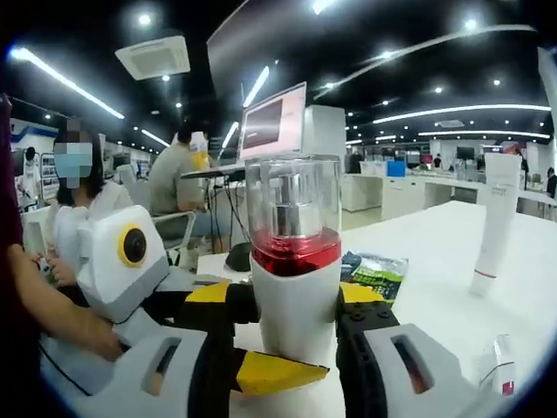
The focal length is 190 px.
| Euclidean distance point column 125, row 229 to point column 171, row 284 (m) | 0.06 |
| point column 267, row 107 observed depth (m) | 0.63 |
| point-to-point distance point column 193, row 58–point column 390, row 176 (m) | 3.47 |
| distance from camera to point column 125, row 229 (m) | 0.09 |
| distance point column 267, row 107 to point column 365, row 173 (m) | 3.02 |
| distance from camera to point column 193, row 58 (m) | 2.01 |
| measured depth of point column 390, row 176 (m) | 2.51 |
